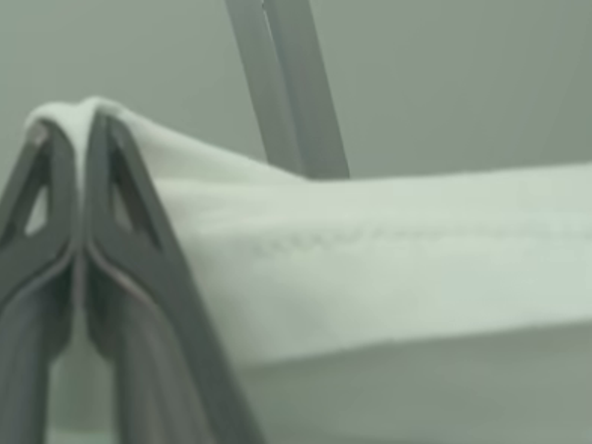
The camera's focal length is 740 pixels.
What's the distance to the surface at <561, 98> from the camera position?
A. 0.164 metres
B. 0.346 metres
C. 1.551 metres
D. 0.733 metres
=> D
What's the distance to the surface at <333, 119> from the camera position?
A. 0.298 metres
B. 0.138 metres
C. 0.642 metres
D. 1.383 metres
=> C
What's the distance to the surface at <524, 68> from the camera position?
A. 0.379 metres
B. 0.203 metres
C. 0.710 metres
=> C
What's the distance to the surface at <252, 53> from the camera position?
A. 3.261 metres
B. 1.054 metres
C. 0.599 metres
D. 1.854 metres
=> C
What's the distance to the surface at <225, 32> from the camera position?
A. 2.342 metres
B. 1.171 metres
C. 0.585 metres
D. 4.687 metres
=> C
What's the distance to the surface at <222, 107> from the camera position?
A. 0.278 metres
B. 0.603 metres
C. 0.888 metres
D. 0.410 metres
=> B
